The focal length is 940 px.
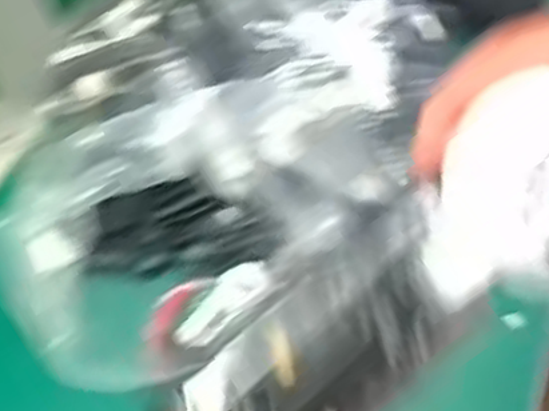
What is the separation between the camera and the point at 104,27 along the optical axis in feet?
2.087

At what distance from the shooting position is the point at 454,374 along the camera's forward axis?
0.574m

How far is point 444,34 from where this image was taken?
643 mm

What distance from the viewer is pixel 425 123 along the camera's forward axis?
0.306 m

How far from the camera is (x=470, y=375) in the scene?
1.875ft

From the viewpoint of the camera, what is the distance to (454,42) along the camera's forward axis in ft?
2.192

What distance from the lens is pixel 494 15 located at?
0.656 meters

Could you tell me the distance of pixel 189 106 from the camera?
19.44 inches

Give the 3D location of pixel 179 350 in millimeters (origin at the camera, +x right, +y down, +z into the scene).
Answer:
(-53, 81, 523)

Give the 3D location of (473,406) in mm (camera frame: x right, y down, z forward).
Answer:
(120, 122, 575)

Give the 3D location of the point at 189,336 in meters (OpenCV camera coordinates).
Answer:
(-0.048, 0.074, 0.528)

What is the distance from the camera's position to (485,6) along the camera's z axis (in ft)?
2.162
